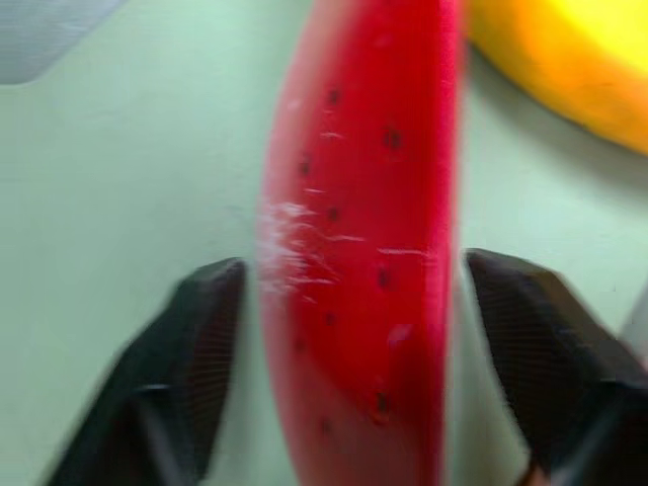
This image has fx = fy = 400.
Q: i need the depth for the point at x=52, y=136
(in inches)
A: 4.2
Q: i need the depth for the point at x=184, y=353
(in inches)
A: 2.5
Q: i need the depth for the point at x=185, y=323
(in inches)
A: 2.7
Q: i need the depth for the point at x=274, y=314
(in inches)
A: 3.7
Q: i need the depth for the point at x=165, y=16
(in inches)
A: 4.4
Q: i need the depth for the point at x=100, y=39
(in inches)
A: 4.3
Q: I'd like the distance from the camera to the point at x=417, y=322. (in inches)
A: 2.5
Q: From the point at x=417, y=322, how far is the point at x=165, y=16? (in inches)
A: 4.3
